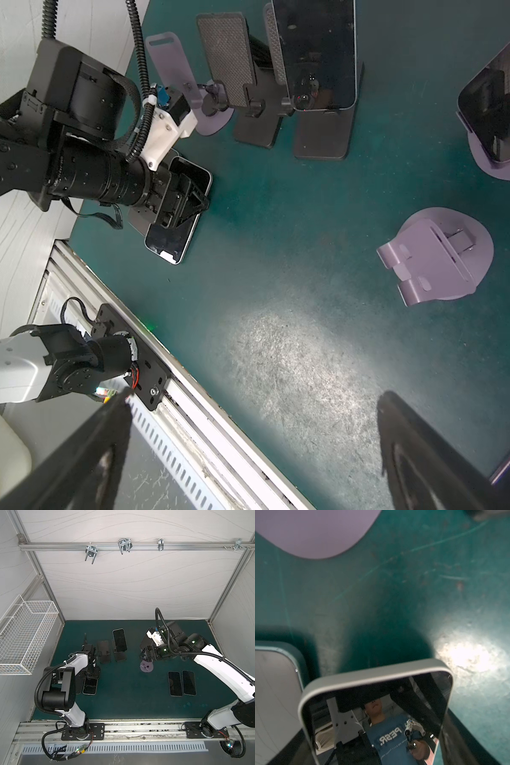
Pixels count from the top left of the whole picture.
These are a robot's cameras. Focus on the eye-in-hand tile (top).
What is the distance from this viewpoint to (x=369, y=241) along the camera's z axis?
0.321 meters

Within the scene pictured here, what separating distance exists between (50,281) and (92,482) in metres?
0.700

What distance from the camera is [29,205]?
567mm

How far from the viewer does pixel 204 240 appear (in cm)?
43.6

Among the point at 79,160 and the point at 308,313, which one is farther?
the point at 308,313

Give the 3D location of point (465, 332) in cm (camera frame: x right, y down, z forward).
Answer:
(20.0, 6.9, 27.5)

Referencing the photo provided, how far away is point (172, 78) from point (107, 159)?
0.159 meters

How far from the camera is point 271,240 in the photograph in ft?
1.249

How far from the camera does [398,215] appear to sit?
308 millimetres

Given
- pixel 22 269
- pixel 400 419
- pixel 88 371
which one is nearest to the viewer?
pixel 400 419

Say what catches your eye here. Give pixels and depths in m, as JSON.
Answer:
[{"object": "empty lilac stand", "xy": [440, 256], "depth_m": 0.208}, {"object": "tall lilac stand", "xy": [175, 74], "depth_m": 0.371}]

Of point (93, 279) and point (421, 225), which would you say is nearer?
point (421, 225)

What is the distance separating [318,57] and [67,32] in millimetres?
490

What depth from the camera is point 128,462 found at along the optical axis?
48.3 centimetres

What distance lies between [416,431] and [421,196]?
10.90 inches

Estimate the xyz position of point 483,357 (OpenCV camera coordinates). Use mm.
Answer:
(211, 89, 267)

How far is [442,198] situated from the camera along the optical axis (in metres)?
0.289

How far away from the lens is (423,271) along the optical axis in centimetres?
23.6
